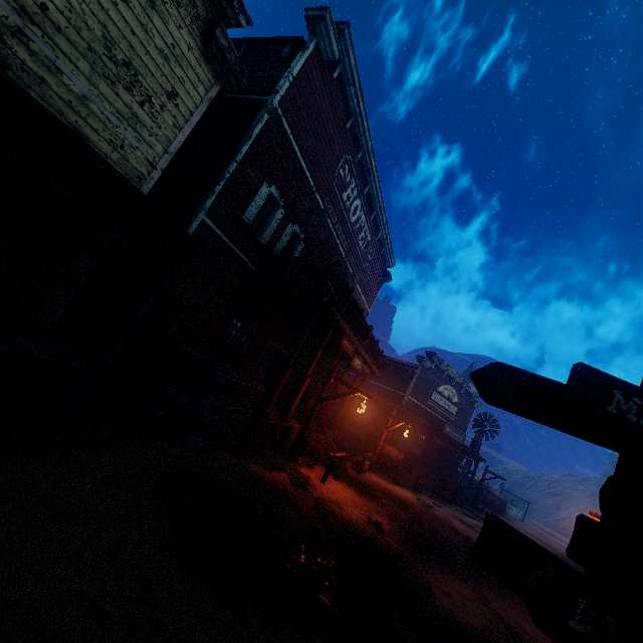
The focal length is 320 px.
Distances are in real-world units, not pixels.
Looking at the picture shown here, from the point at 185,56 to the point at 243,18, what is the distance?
5.55 feet

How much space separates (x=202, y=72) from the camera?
7078 mm

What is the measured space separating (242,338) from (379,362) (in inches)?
333

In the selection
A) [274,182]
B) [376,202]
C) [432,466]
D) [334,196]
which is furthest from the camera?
[432,466]

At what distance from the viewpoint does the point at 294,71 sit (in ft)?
30.8

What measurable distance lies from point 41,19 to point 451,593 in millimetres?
12502

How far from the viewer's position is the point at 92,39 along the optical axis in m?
5.36

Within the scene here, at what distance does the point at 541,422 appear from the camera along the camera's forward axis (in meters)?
1.92

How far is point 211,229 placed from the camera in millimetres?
8891

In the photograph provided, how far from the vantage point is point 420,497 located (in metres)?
16.7

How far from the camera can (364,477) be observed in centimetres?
1421

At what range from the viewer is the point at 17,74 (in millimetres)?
4773

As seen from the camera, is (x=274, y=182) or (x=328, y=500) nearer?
(x=328, y=500)

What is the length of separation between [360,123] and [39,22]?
10.7m

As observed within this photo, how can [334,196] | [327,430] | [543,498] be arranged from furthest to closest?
[543,498] → [327,430] → [334,196]

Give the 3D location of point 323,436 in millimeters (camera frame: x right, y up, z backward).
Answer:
(60, -4559, -12742)

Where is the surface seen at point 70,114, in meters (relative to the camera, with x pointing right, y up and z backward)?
(-4.25, 3.51, -5.45)

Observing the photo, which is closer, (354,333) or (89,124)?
(89,124)

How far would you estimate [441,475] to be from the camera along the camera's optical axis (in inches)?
984

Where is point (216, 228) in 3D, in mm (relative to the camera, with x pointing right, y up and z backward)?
(-2944, 2606, -9016)

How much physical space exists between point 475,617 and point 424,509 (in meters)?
8.41

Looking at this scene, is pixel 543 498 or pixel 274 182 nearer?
pixel 274 182

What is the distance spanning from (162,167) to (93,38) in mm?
2164
